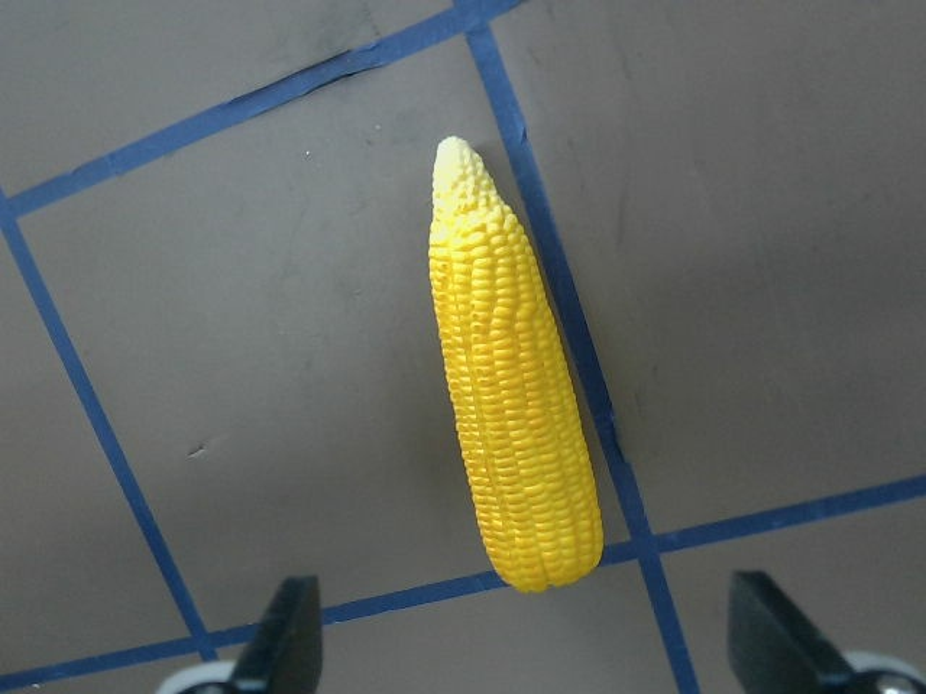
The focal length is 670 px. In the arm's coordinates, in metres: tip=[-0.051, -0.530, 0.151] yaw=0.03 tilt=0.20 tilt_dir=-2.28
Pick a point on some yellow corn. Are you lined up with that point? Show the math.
Yellow corn: at (518, 430)
Spot straight below the gripper: (533, 437)
Offset right in the picture: about -0.005 m
Offset up in the picture: about 0.002 m
Picture right, in the arm's axes = (cos(yaw), sin(yaw)) = (cos(0.03), sin(0.03)) = (1.000, 0.030)
Picture up, in the arm's axes = (-sin(yaw), cos(yaw)) = (-0.030, 1.000)
Move = offset right * picture right + offset up * picture up = -0.005 * (1.000, 0.030) + 0.002 * (-0.030, 1.000) = (-0.005, 0.002) m
Target = tip + move = (-0.051, -0.530) + (-0.005, 0.002) = (-0.056, -0.528) m
Length of the move = sqrt((-0.005)^2 + 0.002^2) = 0.005 m
Lined up (within 0.02 m)? 0.005 < 0.02, so yes
